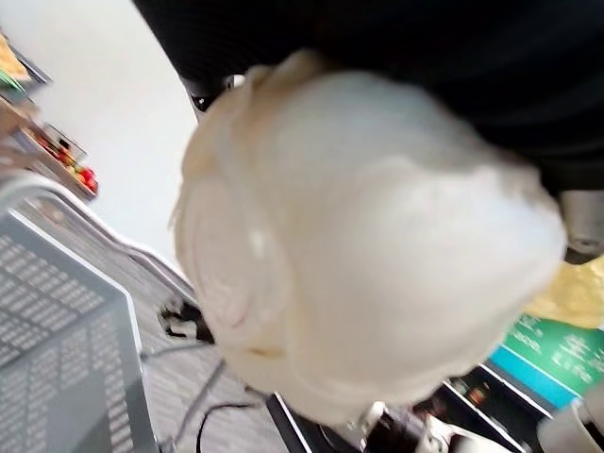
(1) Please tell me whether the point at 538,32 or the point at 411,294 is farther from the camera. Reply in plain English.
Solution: The point at 411,294 is farther.
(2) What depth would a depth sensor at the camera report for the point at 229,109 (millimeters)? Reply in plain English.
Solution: Approximately 64 millimeters.
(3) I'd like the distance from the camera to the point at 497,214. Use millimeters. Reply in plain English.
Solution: About 64 millimeters.
